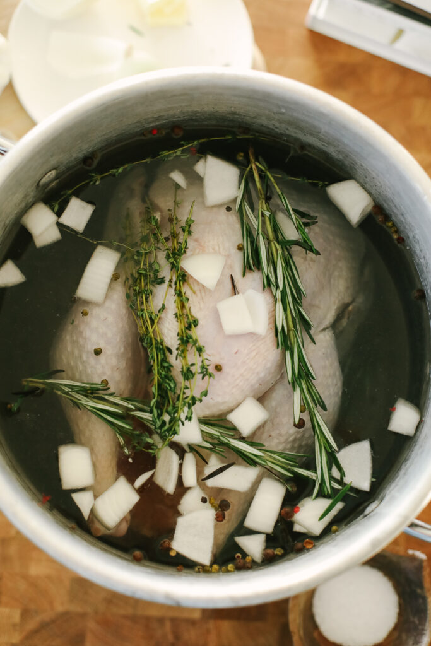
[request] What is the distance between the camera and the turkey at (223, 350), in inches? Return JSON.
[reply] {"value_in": 23.4}
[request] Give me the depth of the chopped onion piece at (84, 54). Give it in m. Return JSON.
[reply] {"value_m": 0.668}
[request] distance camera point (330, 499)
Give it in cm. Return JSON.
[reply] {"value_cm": 60.2}
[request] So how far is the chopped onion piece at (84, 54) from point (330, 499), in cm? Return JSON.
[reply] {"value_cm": 39.5}
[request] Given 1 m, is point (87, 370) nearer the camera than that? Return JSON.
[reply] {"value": true}
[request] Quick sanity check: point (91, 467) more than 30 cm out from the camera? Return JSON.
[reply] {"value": true}
